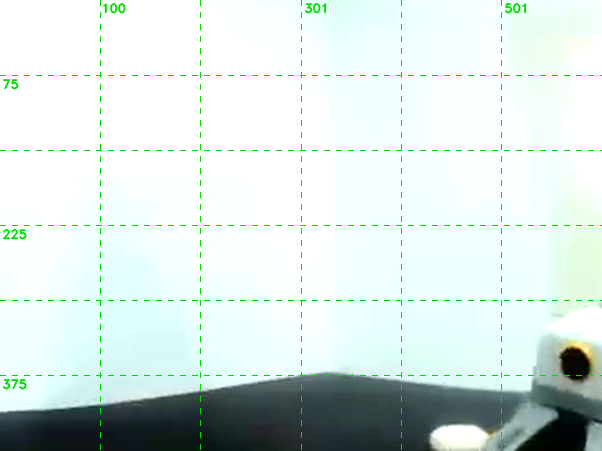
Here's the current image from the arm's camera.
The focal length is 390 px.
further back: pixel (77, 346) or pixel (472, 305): pixel (472, 305)
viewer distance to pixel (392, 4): 0.924 m
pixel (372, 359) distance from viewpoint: 0.805 m
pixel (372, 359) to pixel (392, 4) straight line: 0.931 m
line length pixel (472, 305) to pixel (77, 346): 0.705 m
